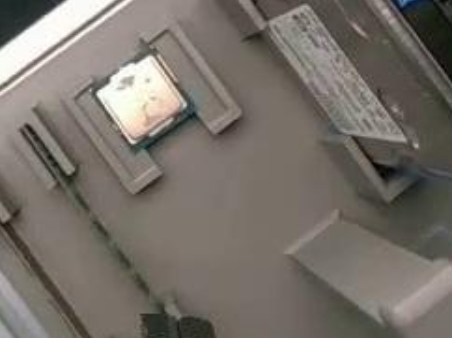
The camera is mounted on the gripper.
Q1. Could you tell me whether the small square chip would fit into a gap 1.5 cm wide?
A1. nope

Q2. Along the viewing direction, how far away is the flat grey holder plate in cm?
A2. I'd estimate 35.9 cm.

Q3. What's farther from the viewpoint: the small square chip or the disk?
A3. The small square chip.

